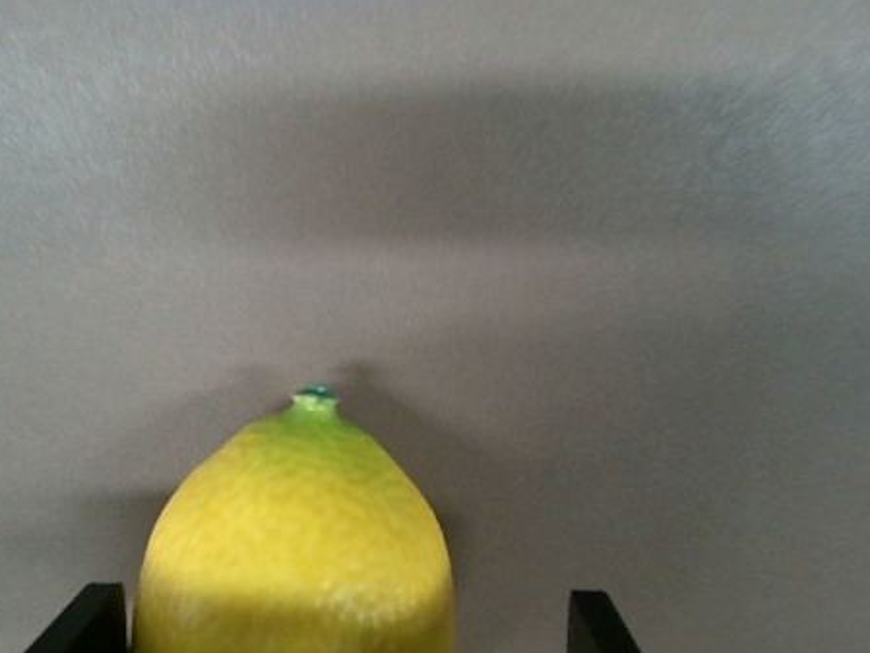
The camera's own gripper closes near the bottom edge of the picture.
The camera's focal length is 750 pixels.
- How far are the gripper fingertips from the lemon?
- 4.4cm
